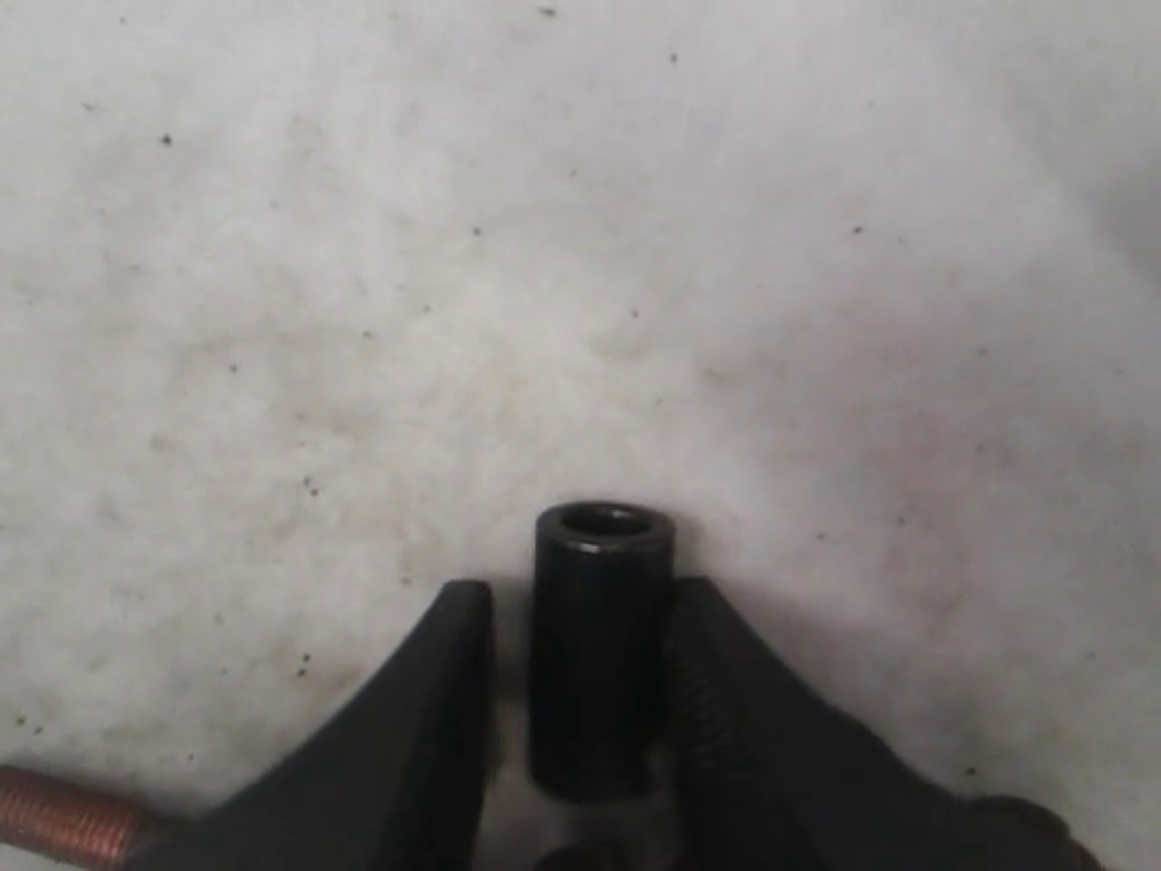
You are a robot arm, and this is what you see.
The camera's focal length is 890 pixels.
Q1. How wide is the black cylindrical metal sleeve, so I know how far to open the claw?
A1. 16 millimeters

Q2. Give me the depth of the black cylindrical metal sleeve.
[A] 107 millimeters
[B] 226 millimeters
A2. A

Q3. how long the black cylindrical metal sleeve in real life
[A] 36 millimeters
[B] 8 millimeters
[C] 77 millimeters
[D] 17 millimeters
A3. A

